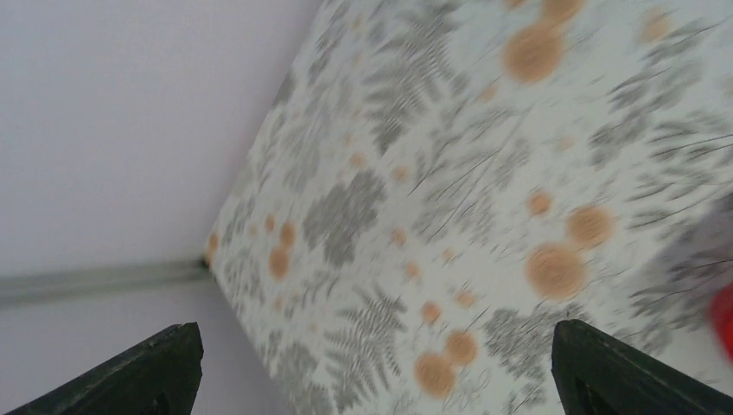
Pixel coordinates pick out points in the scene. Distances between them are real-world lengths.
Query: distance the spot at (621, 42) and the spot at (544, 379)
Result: About 0.253 m
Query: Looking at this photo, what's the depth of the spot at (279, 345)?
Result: About 0.477 m
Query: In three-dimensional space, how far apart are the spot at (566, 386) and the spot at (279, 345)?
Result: About 0.442 m
